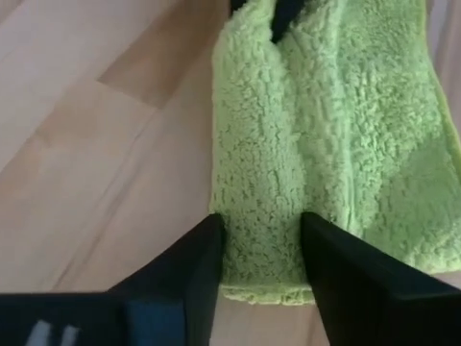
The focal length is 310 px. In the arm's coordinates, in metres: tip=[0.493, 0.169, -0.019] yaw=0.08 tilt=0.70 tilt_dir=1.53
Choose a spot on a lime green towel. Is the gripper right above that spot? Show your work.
Lime green towel: pixel (338, 147)
Spot straight below the gripper: (260, 227)
Gap right in the picture: about 0.025 m
Gap up in the picture: about 0.026 m
Picture right, in the arm's axes = (cos(yaw), sin(yaw)) = (cos(0.08), sin(0.08)) = (0.997, 0.080)
Picture up, in the arm's axes = (-sin(yaw), cos(yaw)) = (-0.080, 0.997)
Move = gap right * picture right + gap up * picture up = 0.025 * (0.997, 0.080) + 0.026 * (-0.080, 0.997) = (0.023, 0.028) m
Goal = tip + move = (0.493, 0.169) + (0.023, 0.028) = (0.516, 0.197) m
Length of the move = sqrt(0.023^2 + 0.028^2) = 0.036 m
Lined up (within 0.02 m)? 0.036 >= 0.02, so no
